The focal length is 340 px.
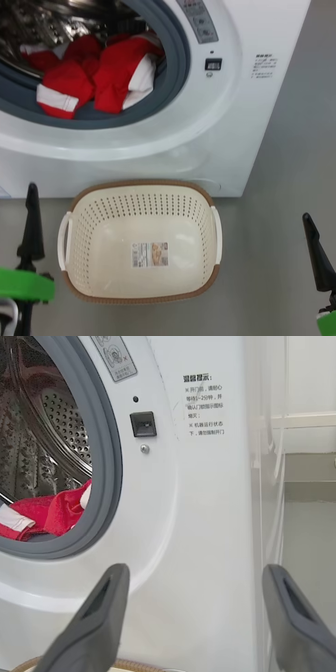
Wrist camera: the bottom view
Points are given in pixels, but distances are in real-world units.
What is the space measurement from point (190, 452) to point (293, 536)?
763mm

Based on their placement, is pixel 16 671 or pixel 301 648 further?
pixel 16 671

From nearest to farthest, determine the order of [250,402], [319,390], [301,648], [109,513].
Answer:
[301,648] → [250,402] → [109,513] → [319,390]

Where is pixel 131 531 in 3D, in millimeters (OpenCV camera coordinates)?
(-41, 31, 390)

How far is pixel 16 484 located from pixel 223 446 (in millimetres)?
550

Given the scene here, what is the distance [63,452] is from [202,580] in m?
0.60

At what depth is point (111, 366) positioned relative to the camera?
310 mm

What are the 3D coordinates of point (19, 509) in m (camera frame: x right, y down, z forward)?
(-0.216, 0.009, 0.507)

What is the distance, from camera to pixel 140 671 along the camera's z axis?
1.521 ft

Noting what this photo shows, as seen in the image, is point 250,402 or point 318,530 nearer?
point 250,402

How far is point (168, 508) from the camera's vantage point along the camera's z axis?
35.3cm

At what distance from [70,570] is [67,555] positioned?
2.2 cm

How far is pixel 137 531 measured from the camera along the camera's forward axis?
0.39 meters

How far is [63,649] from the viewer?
0.07 metres

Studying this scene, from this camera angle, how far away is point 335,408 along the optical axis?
116.7 centimetres

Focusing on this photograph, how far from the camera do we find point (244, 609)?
36.2cm

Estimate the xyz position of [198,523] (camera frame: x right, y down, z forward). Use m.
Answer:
(0.029, 0.019, 0.331)

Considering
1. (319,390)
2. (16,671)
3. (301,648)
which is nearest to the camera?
(301,648)

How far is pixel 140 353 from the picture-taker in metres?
0.29

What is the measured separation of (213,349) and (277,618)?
0.728 ft

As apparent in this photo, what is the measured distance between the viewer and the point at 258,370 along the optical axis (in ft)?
0.94

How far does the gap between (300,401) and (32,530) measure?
1.05 meters

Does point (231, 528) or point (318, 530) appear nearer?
point (231, 528)
